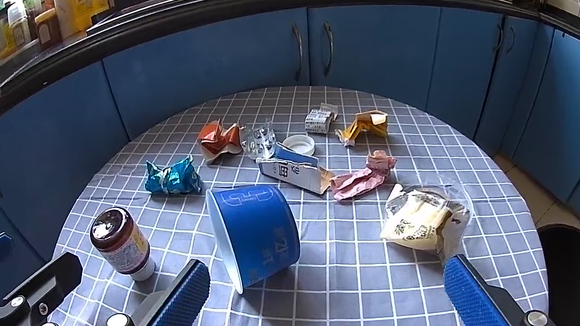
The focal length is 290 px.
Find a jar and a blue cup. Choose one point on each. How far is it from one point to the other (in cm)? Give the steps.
Jar: pixel (122, 242), depth: about 18.6 cm
Blue cup: pixel (255, 233), depth: about 19.1 cm
Offset in the image plane: about 11.5 cm
Depth offset = 19.1 - 18.6 = 0.5 cm
Total distance = sqrt(offset in the image plane^2 + depth offset^2) = sqrt(11.5^2 + 0.5^2) = 11.5 cm
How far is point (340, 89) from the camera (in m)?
0.507
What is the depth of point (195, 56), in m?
0.426
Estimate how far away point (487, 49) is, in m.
0.806
